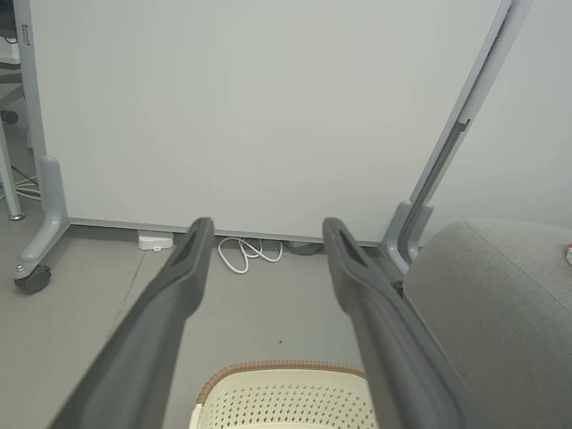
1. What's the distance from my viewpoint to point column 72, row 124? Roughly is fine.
about 0.61 metres
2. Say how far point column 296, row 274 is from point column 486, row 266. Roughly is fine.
about 0.47 metres
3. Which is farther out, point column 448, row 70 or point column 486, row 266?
point column 448, row 70
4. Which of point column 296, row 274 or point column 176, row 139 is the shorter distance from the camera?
point column 176, row 139
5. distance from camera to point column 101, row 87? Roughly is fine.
about 0.58 metres
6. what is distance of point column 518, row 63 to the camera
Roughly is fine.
about 0.70 metres
